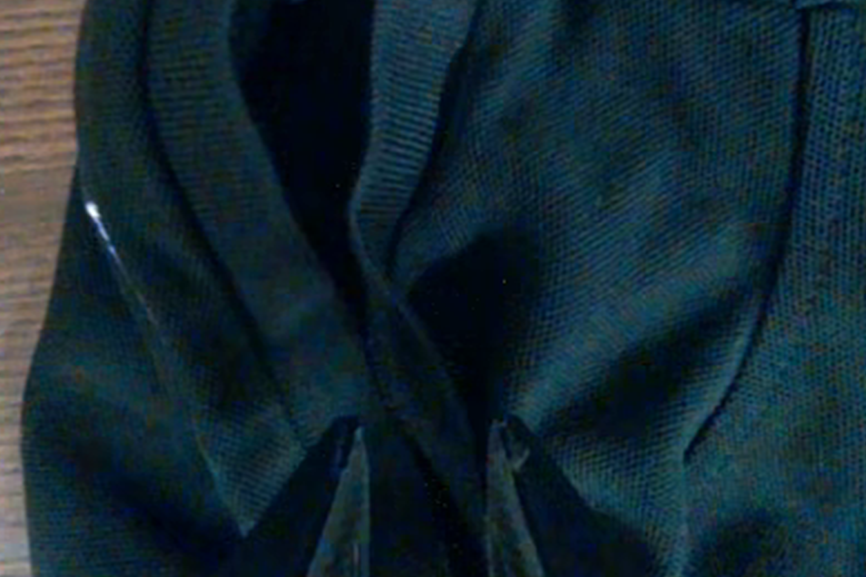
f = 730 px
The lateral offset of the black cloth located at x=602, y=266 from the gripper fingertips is 0.027 metres right.
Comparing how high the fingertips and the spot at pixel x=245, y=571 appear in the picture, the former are higher.
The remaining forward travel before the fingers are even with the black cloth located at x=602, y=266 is 0.026 metres.
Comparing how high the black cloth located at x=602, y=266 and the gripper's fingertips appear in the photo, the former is higher.
